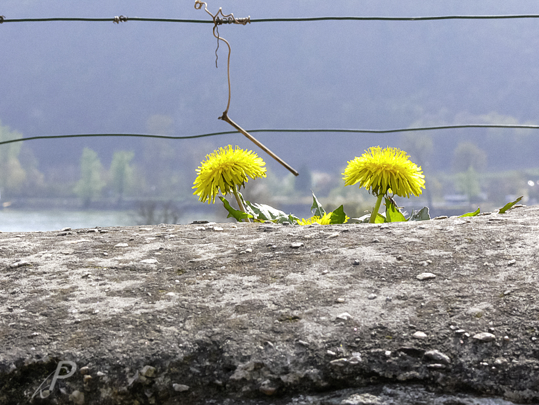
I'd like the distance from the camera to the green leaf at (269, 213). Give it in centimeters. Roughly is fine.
37
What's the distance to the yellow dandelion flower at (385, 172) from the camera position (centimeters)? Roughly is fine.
33
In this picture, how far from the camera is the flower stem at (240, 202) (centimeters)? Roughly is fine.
35
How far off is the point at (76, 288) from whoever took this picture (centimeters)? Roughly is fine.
27
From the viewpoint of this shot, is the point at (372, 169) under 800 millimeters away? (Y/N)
Y
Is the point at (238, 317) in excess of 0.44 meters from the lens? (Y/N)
N
